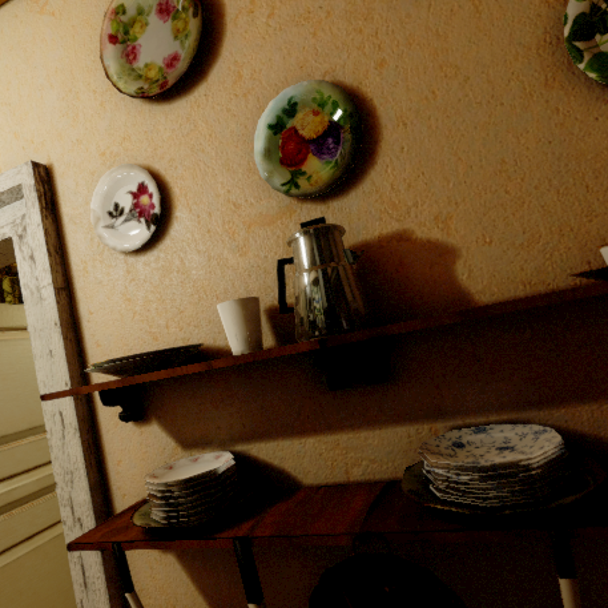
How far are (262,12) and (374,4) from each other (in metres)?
0.31

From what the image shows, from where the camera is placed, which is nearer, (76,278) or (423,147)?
(423,147)

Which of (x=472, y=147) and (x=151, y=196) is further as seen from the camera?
(x=151, y=196)

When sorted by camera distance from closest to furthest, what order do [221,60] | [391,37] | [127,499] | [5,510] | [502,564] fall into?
[502,564]
[391,37]
[221,60]
[127,499]
[5,510]

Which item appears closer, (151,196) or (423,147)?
(423,147)

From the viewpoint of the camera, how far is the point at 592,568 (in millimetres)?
929

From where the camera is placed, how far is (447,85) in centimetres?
106

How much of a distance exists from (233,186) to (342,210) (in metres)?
0.33

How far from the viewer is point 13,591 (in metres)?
2.17

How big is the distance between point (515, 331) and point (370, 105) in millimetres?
664

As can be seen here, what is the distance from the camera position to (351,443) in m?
1.11

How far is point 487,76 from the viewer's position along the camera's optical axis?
1031 millimetres

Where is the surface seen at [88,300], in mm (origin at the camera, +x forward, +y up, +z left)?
(1407, 9, 719)

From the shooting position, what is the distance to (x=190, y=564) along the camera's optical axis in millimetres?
1261

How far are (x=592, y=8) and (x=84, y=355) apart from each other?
5.36ft

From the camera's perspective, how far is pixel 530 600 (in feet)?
3.17

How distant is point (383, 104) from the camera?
1.11 m

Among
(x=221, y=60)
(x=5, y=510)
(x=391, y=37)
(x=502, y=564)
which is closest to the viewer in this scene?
(x=502, y=564)

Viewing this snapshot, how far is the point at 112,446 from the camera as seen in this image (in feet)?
4.48

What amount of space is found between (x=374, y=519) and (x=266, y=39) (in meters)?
1.25

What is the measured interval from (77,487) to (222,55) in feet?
4.60

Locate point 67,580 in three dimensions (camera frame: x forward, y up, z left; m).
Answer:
(2.46, -1.68, 1.44)

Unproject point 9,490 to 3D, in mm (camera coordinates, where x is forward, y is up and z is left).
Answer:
(2286, -1045, 1643)
